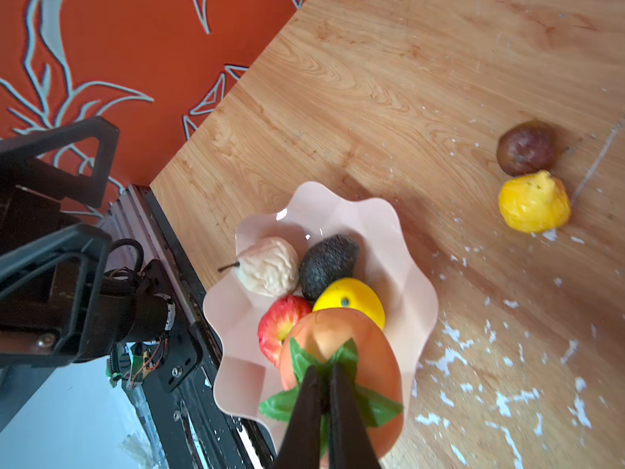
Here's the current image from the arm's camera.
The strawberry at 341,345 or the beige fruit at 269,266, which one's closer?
the strawberry
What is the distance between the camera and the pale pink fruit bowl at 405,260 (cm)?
25.8 cm
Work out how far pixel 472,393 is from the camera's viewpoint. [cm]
24.6 cm
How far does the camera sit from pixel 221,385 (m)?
0.287 m
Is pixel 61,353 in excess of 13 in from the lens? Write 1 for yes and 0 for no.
0
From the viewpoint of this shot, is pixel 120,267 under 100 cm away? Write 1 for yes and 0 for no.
1
